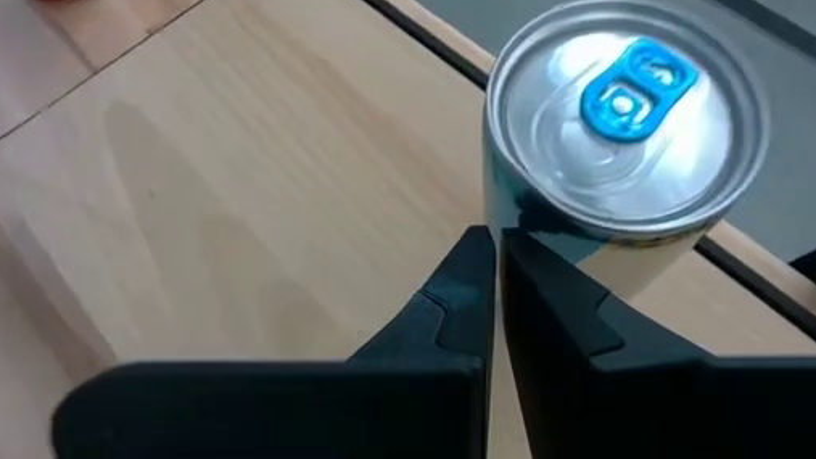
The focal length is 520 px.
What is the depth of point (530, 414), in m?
0.082
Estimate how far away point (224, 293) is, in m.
0.221
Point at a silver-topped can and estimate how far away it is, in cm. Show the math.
Pixel: (626, 128)
Edges: (492, 72), (737, 198)
Apparent size = √((737 - 492)² + (198 - 72)²) = 276 px
Real size ≈ 4.9 cm
Depth = focal length × real size / apparent size = 520 × 4.9 / 276 = 9.2 cm
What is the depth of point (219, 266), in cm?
22.6
